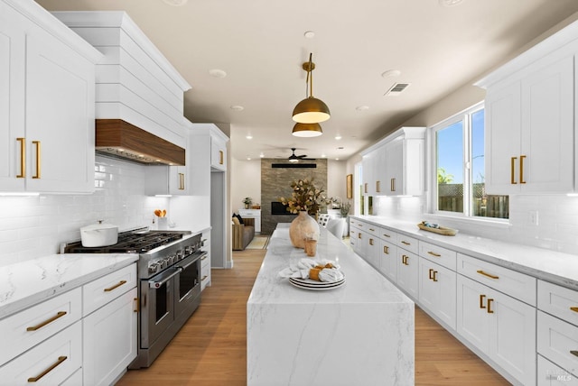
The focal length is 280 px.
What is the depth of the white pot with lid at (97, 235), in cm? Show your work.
Endpoints: (79, 233), (118, 233)
Actual span ≈ 30.9 cm
Apparent span = 118 - 79 = 39 px
Distance from the camera = focal length * actual span / apparent span = 280 * 30.9 / 39 = 221.8 cm
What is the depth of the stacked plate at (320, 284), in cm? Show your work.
Endpoints: (288, 281), (345, 280)
Actual span ≈ 27.7 cm
Apparent span = sqrt((345 - 288)^2 + (281 - 280)^2) = 57 px
Distance from the camera = focal length * actual span / apparent span = 280 * 27.7 / 57 = 136.1 cm
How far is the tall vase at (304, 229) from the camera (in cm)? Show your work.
Endpoints: (303, 211), (303, 248)
Actual span ≈ 32.4 cm
Apparent span = 248 - 211 = 37 px
Distance from the camera = focal length * actual span / apparent span = 280 * 32.4 / 37 = 245.2 cm
